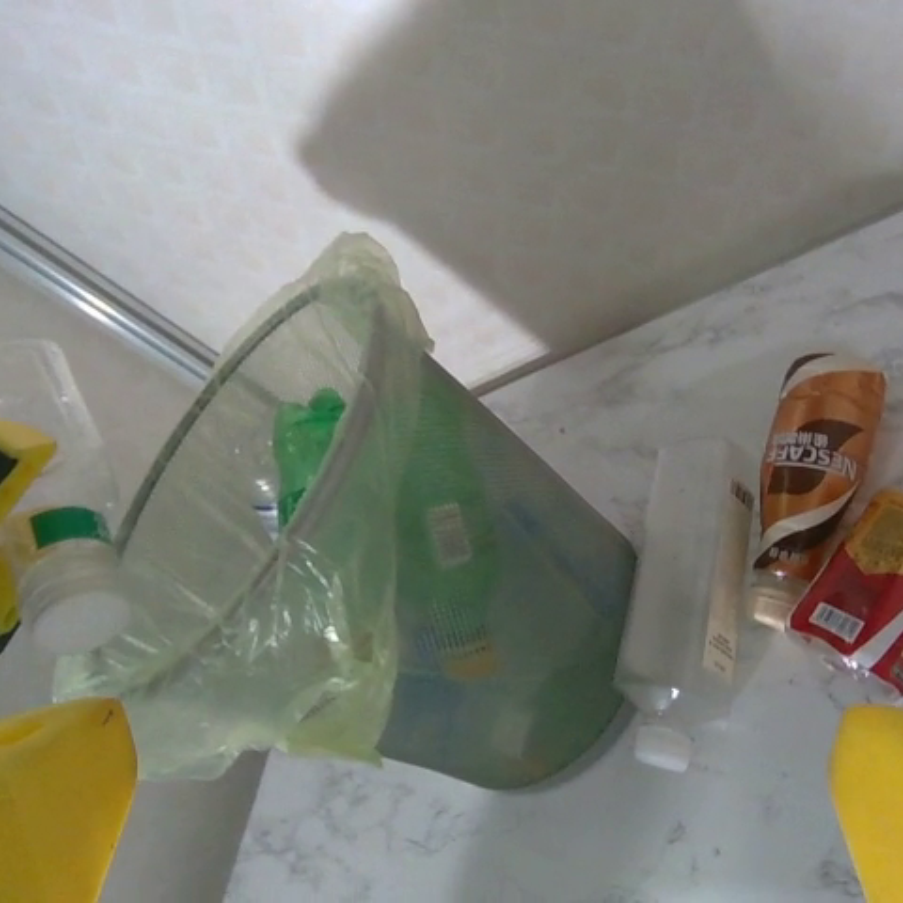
lens-to-bin @ (x=478, y=649) distance = 40.3 cm
jaw tip to the red-labelled bottle @ (x=902, y=587) distance = 33.0 cm
the bin @ (x=478, y=649) horizontal offset from tool tip = left by 0.3 cm
